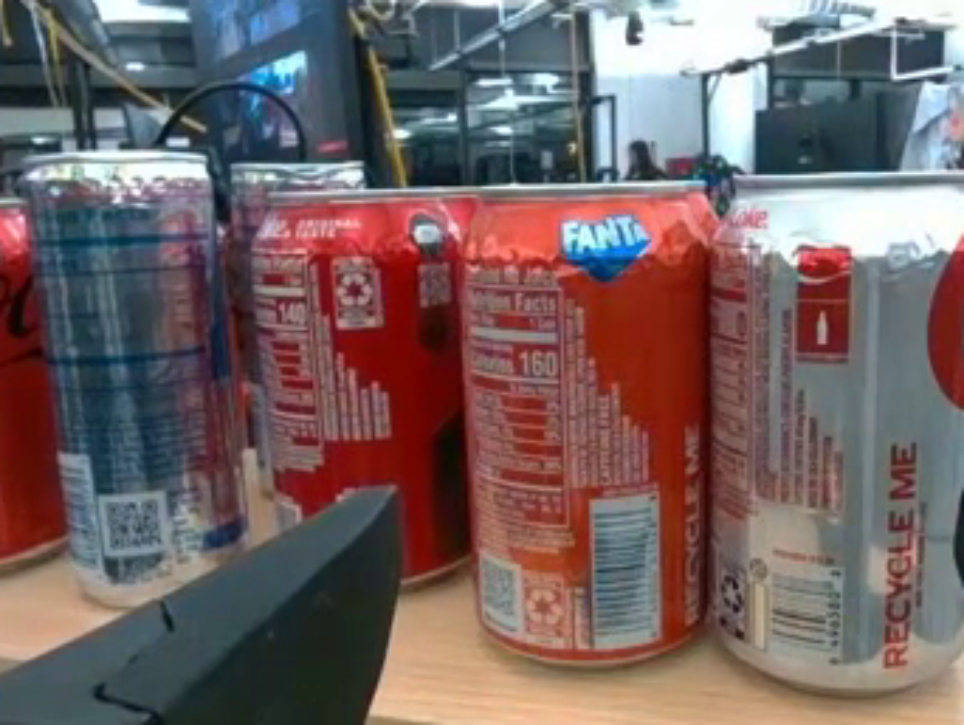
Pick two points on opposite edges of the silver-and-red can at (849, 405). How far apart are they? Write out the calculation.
Real span ≈ 12.1 cm
Opposite edges: (849, 173), (849, 695)
Span in pixels = 695 - 173 = 522 px
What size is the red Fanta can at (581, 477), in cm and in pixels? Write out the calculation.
Real span ≈ 11.9 cm
Opposite edges: (576, 664), (589, 187)
Span in pixels = sqrt((589 - 576)^2 + (664 - 187)^2) = 477 px
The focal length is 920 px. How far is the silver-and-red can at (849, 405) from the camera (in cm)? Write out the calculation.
Distance = focal length * real span / span in pixels = 920 * 12.1 / 522 = 21.3 cm
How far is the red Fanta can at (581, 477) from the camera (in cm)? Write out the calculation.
Distance = focal length * real span / span in pixels = 920 * 11.9 / 477 = 23.0 cm
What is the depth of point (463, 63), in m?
5.31
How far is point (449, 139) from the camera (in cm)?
542.6
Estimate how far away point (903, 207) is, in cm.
20.2
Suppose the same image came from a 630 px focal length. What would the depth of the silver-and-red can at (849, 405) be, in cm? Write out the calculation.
Distance = focal length * real span / span in pixels = 630 * 12.1 / 522 = 14.6 cm
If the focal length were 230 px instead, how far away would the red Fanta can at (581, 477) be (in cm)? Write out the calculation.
Distance = focal length * real span / span in pixels = 230 * 11.9 / 477 = 5.7 cm
